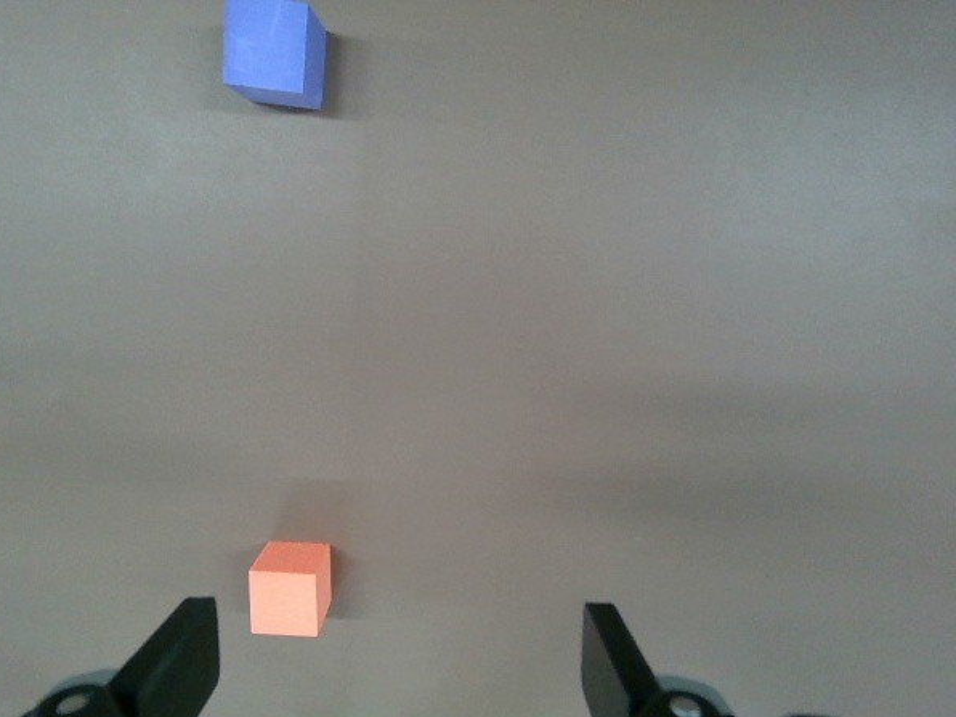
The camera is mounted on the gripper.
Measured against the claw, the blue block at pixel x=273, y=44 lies left.
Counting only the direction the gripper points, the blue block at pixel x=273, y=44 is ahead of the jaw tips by 31.4 centimeters.
